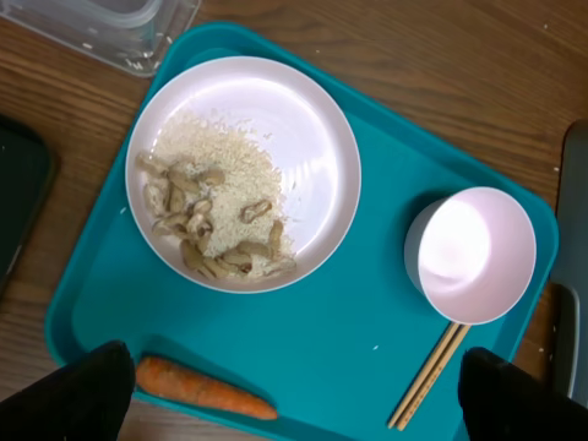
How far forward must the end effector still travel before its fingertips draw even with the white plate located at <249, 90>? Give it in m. Something like 0.26 metres.
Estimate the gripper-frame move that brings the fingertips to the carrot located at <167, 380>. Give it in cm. The hand-frame displacement from the fingertips to the carrot located at <167, 380> is 10 centimetres to the left, 17 centimetres down and 15 centimetres forward.
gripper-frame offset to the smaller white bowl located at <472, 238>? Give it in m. Move the gripper 0.17 metres to the right, 0.11 metres down and 0.27 metres forward.
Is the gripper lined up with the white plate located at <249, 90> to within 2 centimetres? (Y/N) N.
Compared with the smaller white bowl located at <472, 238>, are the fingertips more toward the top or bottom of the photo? The fingertips are nearer the bottom of the photo than the smaller white bowl located at <472, 238>.
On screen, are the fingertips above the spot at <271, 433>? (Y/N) Y.
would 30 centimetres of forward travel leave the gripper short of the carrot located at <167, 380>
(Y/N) N.
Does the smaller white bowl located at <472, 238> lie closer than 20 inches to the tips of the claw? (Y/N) Y.
